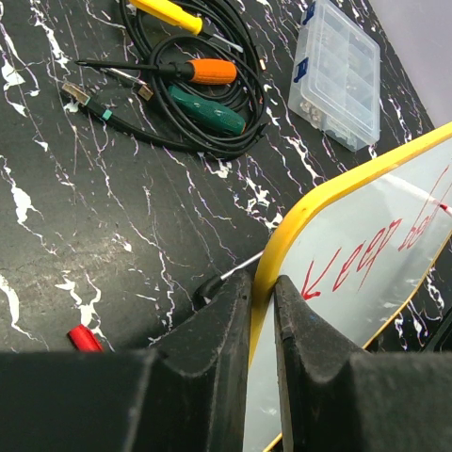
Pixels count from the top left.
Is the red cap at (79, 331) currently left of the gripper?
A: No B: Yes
B
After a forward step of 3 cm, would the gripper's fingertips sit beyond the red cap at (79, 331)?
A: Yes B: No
B
